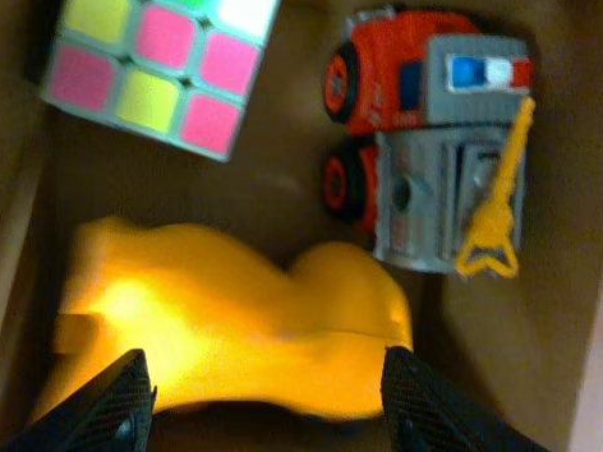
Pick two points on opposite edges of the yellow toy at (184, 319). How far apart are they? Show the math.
Actual size ≈ 12.5 cm
Edge pixels: (58, 319), (409, 319)
Size in the image = 409 - 58 = 351 px
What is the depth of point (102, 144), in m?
0.176
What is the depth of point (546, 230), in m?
0.150
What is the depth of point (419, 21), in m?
0.150
